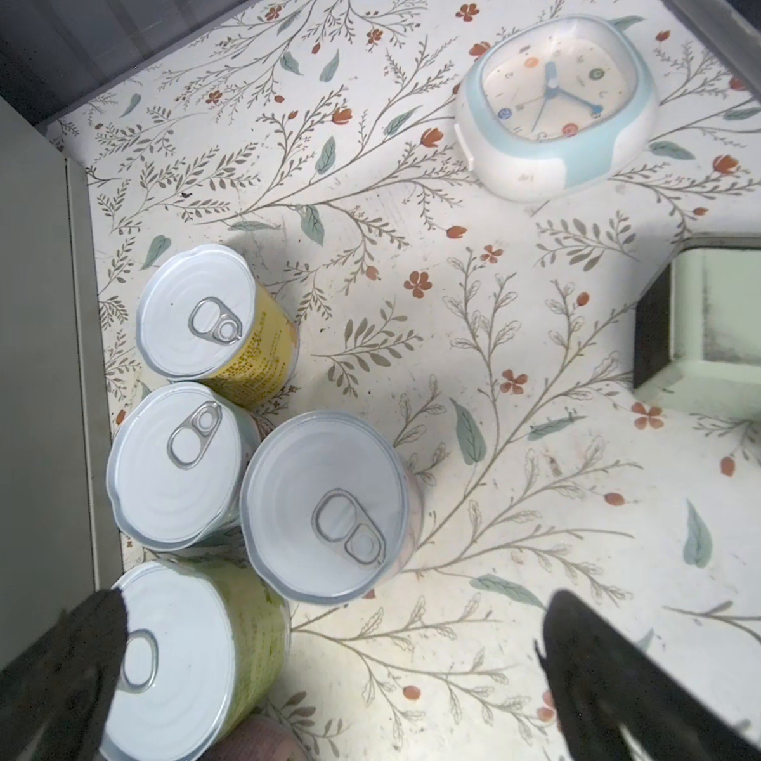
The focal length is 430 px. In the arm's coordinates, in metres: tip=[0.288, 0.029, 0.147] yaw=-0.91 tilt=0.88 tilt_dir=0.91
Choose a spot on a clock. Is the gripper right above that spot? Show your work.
Clock: pixel (557, 96)
Where the gripper would land: (407, 577)
Offset right in the picture ≈ 0.109 m
Offset up in the picture ≈ 0.237 m
Picture right, in the arm's axes = (cos(yaw), sin(yaw)) = (cos(-0.91), sin(-0.91)) = (0.614, -0.790)
Picture up, in the arm's axes = (-sin(yaw), cos(yaw)) = (0.790, 0.614)
Move = offset right × picture right + offset up × picture up = 0.109 × (0.614, -0.790) + 0.237 × (0.790, 0.614) = (0.254, 0.059) m
New position = tip + move = (0.288, 0.029) + (0.254, 0.059) = (0.542, 0.088) m
Length of the move = √(0.254² + 0.059²) = 0.261 m
Lined up (within 0.02 m)? 0.261 ≥ 0.02, so no
